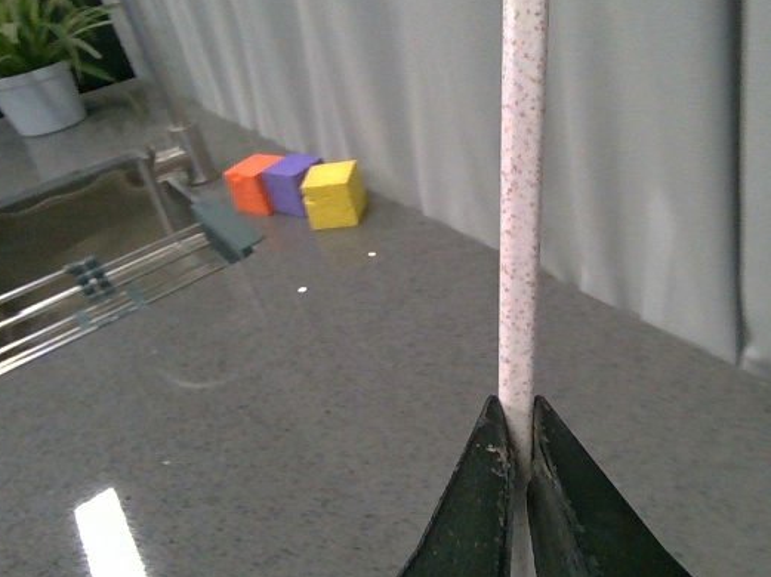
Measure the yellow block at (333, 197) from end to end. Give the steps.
Real span ≈ 8.4 cm
Opposite edges: (329, 162), (338, 227)
Apparent span = √((338 − 329)² + (227 − 162)²) = 66 px
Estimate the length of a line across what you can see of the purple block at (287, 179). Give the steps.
Real span ≈ 7.8 cm
Opposite edges: (279, 210), (295, 155)
Apparent span = √((295 − 279)² + (210 − 155)²) = 57 px
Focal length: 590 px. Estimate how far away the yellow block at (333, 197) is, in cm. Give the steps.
Depth = focal length × real span / apparent span = 590 × 8.4 / 66 = 75.1 cm
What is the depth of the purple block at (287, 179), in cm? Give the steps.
Depth = focal length × real span / apparent span = 590 × 7.8 / 57 = 80.7 cm
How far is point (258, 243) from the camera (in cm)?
76.4
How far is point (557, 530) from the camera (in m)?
0.072
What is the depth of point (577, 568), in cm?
6.5
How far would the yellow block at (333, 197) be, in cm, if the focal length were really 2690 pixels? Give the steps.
Depth = focal length × real span / apparent span = 2690 × 8.4 / 66 = 342.4 cm
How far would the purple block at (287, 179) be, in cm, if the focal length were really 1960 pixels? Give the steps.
Depth = focal length × real span / apparent span = 1960 × 7.8 / 57 = 268.2 cm
